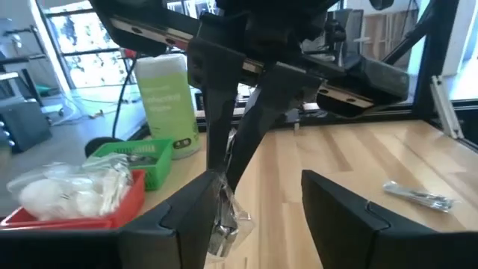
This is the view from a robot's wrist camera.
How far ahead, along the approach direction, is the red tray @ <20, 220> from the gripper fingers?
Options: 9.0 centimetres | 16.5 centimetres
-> 16.5 centimetres
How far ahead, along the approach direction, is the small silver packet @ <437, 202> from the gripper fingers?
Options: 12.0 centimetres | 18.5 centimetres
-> 18.5 centimetres
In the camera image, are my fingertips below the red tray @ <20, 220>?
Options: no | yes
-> no
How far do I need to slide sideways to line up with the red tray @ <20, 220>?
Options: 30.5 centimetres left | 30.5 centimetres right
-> 30.5 centimetres left
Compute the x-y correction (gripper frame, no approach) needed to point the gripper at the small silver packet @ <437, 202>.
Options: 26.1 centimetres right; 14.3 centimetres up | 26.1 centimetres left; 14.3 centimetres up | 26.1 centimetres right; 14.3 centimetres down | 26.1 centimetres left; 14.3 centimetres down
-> 26.1 centimetres right; 14.3 centimetres down
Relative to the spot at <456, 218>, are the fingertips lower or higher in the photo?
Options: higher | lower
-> higher
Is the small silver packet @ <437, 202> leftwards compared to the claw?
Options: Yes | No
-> No
